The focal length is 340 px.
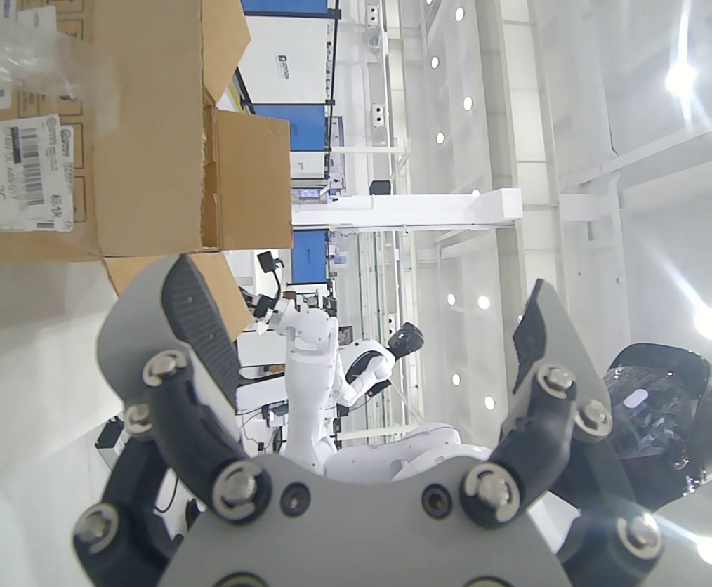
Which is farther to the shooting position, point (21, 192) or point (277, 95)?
point (277, 95)

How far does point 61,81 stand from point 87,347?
38.2 centimetres

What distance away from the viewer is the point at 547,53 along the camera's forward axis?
422.6 cm

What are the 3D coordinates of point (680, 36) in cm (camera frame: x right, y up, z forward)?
(320.8, 252.7, 269.8)

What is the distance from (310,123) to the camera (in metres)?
4.099

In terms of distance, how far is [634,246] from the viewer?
3763mm

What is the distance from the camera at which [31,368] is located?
37.0cm

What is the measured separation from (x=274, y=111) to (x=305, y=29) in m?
1.331

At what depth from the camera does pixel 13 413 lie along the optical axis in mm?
346

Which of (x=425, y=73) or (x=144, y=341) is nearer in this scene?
(x=144, y=341)

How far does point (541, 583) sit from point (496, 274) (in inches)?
222.76

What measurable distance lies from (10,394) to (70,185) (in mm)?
278

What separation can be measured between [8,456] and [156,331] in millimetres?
416

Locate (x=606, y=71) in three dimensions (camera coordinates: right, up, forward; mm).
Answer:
(2980, 2637, 3524)

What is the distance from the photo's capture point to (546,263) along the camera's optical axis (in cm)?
457.7

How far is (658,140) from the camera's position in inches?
124.52

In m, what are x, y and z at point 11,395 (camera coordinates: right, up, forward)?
(-0.357, -0.107, 0.344)

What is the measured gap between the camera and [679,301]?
3384mm

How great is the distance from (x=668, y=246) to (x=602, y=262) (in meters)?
0.822

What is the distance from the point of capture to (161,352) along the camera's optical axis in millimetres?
85

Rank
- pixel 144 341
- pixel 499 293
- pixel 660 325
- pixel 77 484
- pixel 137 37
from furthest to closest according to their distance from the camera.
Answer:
pixel 499 293 > pixel 660 325 > pixel 77 484 > pixel 137 37 > pixel 144 341

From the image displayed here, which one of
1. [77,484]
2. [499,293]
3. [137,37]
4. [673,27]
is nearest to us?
[137,37]

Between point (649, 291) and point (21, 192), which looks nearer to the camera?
point (21, 192)
